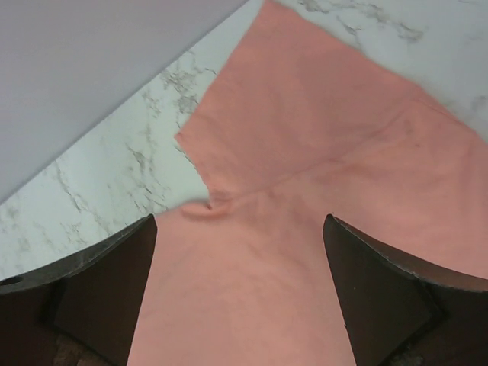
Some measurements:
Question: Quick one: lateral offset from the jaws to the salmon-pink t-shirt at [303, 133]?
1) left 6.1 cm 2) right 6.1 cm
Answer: 2

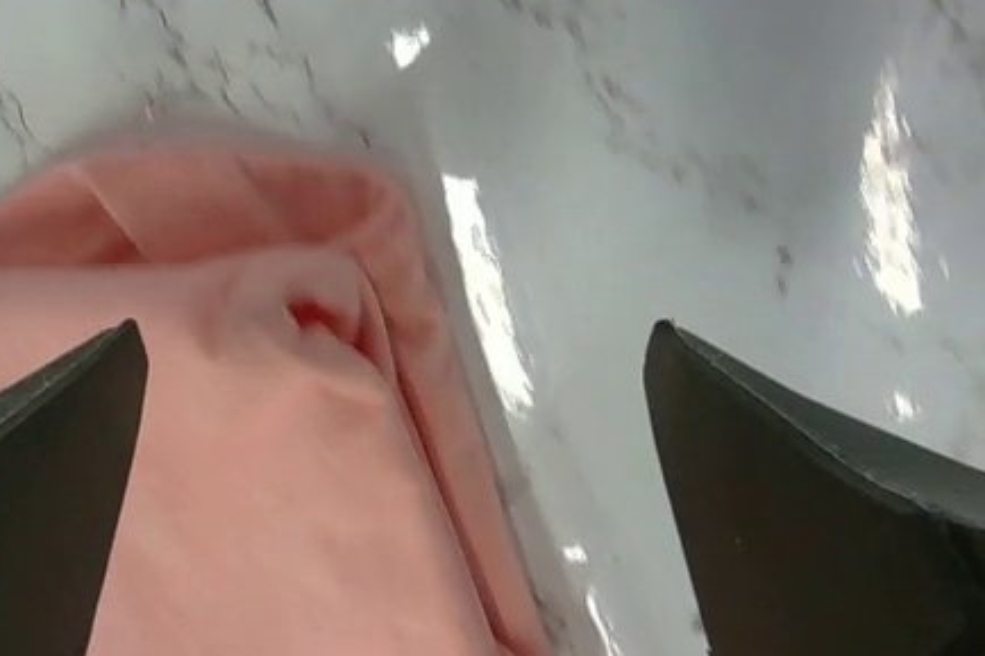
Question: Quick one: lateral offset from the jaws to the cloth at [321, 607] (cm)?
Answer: left 1.7 cm

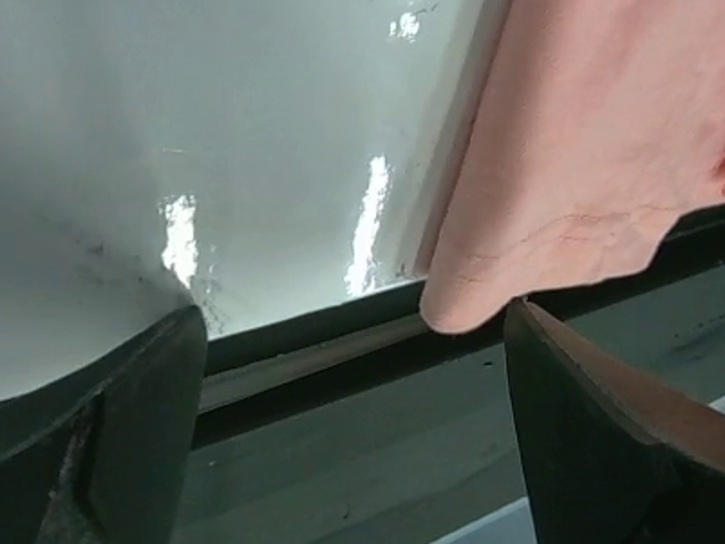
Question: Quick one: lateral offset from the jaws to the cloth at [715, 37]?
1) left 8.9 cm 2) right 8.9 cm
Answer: 2

